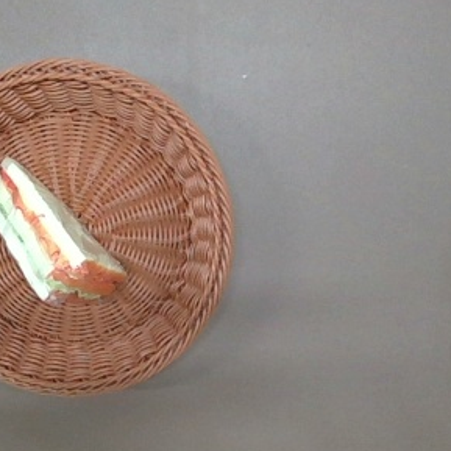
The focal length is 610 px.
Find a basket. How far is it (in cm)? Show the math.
Location: (164, 311)
Endpoints: (67, 60), (67, 394)
Size in the image = 394 - 60 = 334 px
Physical size: about 29.1 cm
Depth = focal length * physical size / size in the image = 610 * 29.1 / 334 = 53.1 cm
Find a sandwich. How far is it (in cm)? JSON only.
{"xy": [50, 233], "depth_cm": 48.1}
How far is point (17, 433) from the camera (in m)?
0.635
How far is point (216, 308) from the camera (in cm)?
60.0
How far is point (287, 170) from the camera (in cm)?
56.7
